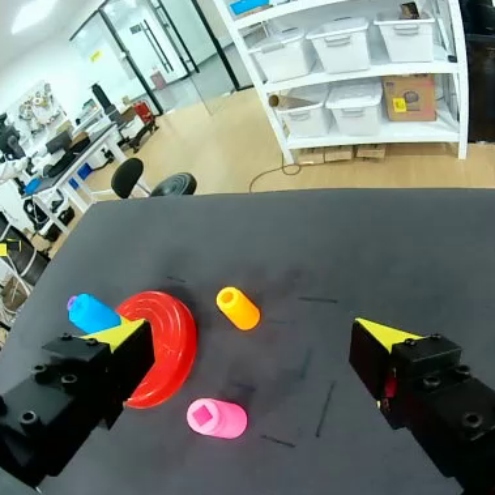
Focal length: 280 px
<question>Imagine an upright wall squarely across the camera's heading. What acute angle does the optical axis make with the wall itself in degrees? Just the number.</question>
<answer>46</answer>
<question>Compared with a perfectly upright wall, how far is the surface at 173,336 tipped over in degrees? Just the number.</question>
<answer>89</answer>
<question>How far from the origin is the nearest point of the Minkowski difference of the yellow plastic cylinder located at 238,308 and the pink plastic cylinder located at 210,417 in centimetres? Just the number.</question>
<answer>8.9</answer>
